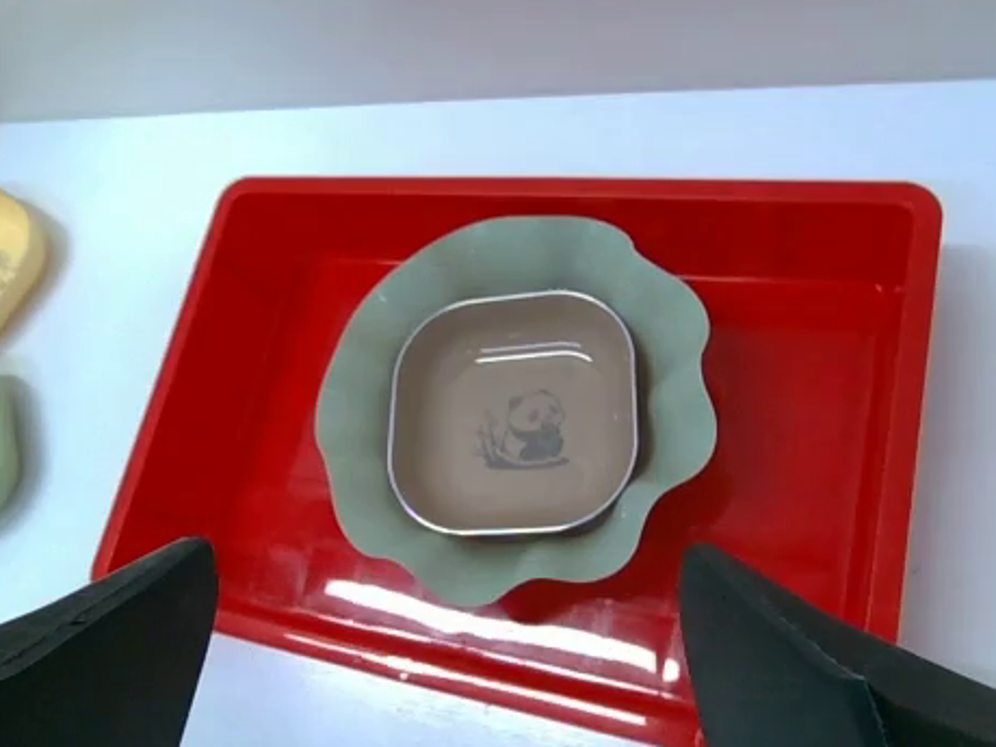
1. Tell me the distance from the viewpoint to the bin near <804, 371>. In cm, please.
48
2. How far in front of the tool tip does the big green dish near <674, 401> sit along the approach axis, ignoring sideways offset (cm)?
23
3. How far must you still advance to be level with the pink dish near <516, 412> (cm)?
27
4. For alignment with the bin near <804, 371>, what lateral step should the arm take (cm)?
right by 19
